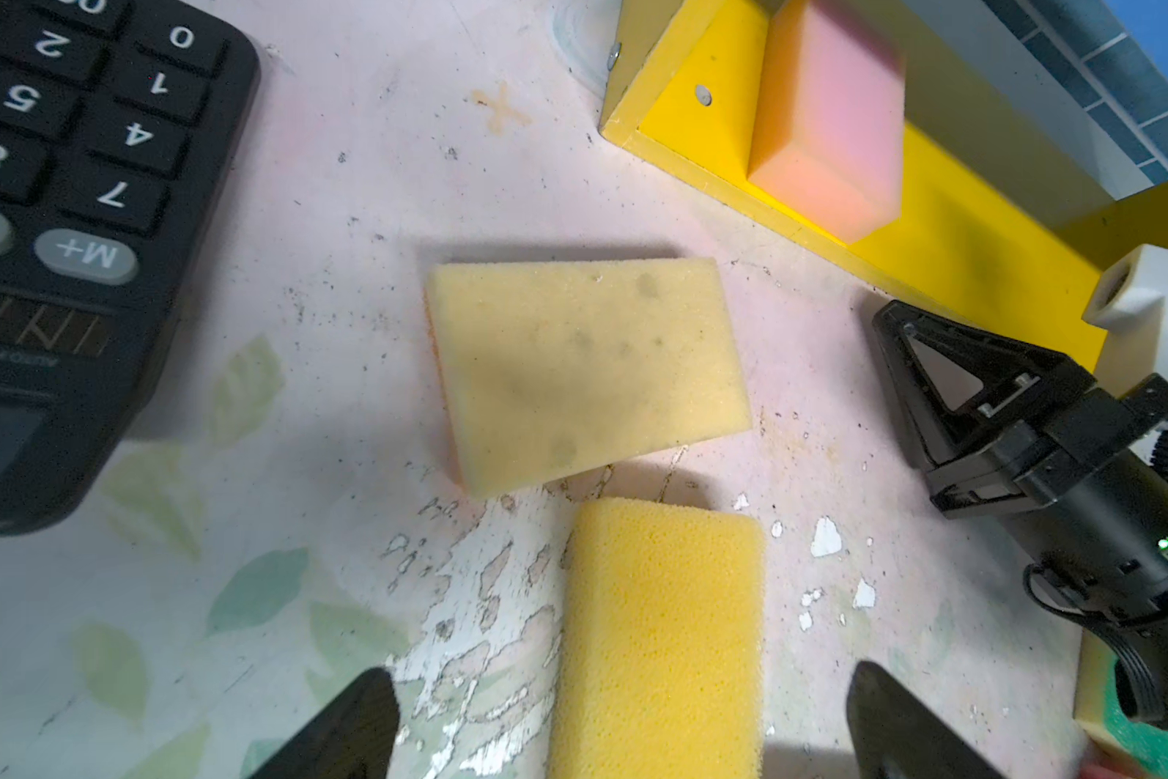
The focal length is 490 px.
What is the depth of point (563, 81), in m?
0.212
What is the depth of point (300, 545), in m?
0.145
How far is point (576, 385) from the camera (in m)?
0.169
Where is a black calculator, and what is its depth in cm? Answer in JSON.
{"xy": [90, 83], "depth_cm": 12.6}
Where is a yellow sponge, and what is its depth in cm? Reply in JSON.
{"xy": [657, 719], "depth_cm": 15.8}
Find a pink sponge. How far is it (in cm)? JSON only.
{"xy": [828, 130], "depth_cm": 22.1}
